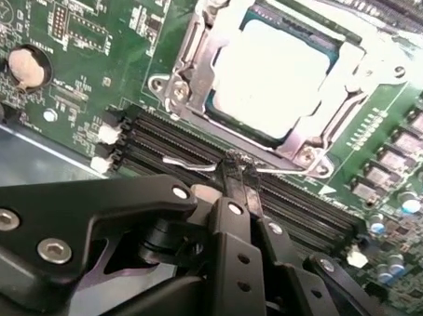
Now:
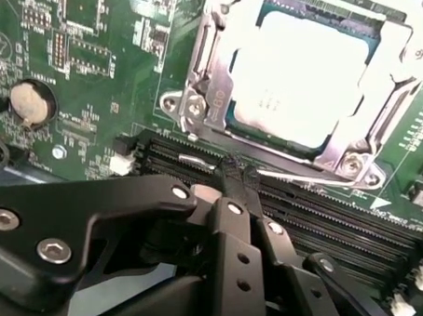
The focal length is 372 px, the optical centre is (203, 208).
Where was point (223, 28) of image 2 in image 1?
[210, 26]
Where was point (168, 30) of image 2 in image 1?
[162, 20]
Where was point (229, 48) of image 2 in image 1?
[214, 45]
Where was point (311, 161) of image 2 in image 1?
[274, 149]
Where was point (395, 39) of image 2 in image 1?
[351, 57]
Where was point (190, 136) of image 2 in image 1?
[172, 115]
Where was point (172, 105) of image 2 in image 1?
[159, 86]
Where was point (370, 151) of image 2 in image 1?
[322, 147]
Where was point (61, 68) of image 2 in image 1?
[60, 39]
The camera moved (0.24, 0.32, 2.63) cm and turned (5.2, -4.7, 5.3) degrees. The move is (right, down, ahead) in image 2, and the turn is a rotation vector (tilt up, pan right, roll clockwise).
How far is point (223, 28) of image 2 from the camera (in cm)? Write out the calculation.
Same point in image 1: (210, 26)
Lens distortion: small
Corrected for the turn = (210, 26) rotated by (-5.2, 4.7, -5.3) degrees = (225, 64)
Shift in y = 64 - 28 = 36 px
Pixels from centre = 64 - 208 = -144 px
Depth = (focal length · move down - pixels from centre · move ahead) / shift = (372 · 0.32 - (-144) · 2.63) / 36 = (119.04 - (-378.72)) / 36 = 497.76 / 36 = 13.8 cm
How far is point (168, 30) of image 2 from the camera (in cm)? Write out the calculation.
Same point in image 1: (162, 20)
Lens distortion: small
Corrected for the turn = (162, 20) rotated by (-5.2, 4.7, -5.3) degrees = (179, 65)
Shift in y = 65 - 30 = 35 px
Pixels from centre = 65 - 208 = -143 px
Depth = (focal length · move down - pixels from centre · move ahead) / shift = (372 · 0.32 - (-143) · 2.63) / 35 = (119.04 - (-376.09)) / 35 = 495.13 / 35 = 14.1 cm
